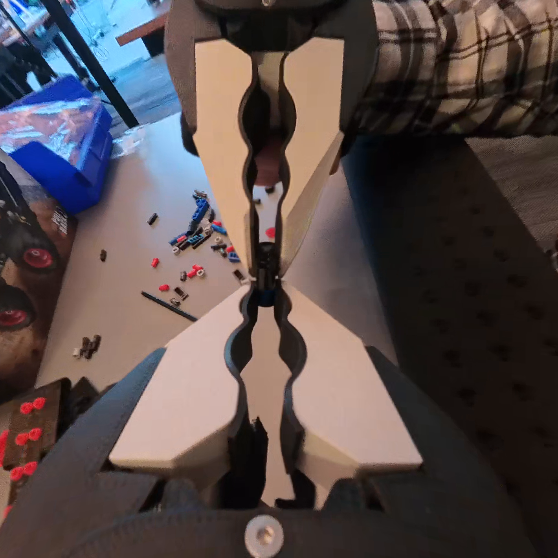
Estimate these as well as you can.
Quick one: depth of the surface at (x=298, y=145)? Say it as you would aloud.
One hundred thirty-eight millimetres
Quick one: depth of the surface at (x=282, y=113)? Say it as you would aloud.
One hundred fifty-eight millimetres
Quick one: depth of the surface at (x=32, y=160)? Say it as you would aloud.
Three hundred ninety-eight millimetres
